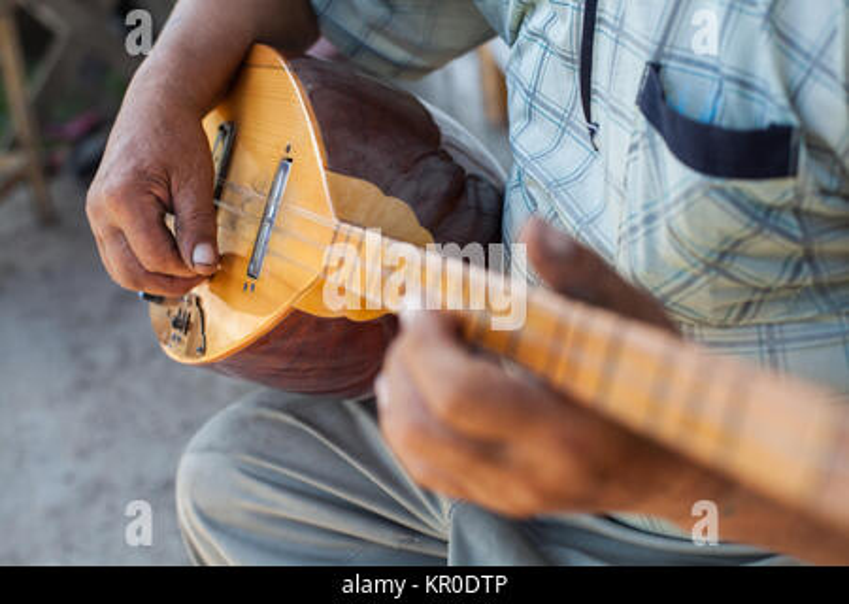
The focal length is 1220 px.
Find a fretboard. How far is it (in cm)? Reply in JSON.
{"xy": [632, 376], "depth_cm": 55.1}
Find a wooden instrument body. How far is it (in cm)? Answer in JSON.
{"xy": [332, 184], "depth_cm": 85.5}
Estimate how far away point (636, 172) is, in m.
0.729
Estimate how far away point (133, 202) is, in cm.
90.9
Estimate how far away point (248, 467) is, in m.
0.901
